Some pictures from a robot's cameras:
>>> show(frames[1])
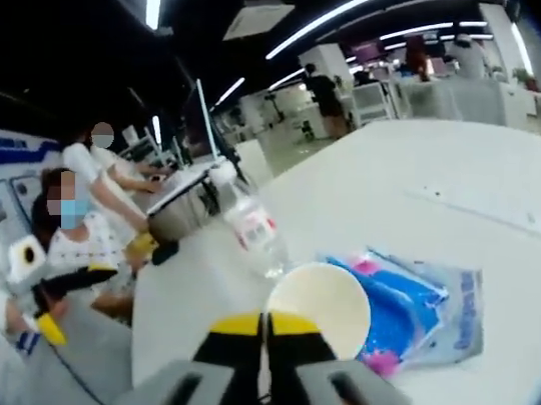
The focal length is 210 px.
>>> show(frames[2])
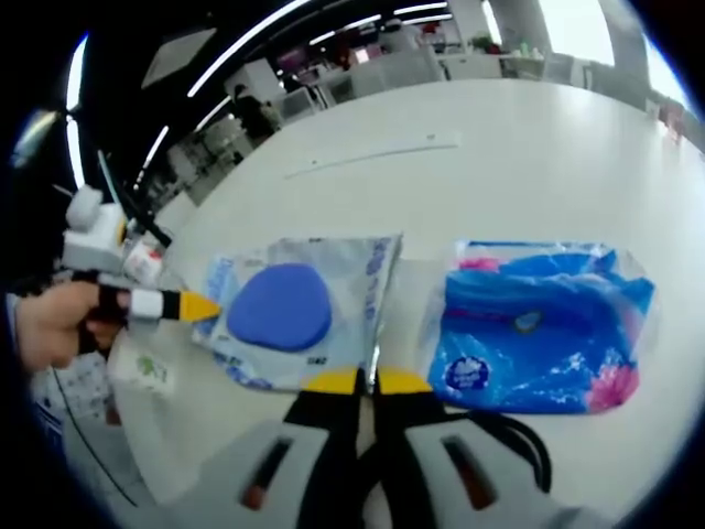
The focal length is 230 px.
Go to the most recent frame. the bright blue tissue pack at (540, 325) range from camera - 86 millimeters
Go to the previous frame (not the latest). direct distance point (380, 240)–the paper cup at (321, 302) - 210 millimeters
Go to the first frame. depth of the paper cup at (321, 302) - 111 millimeters
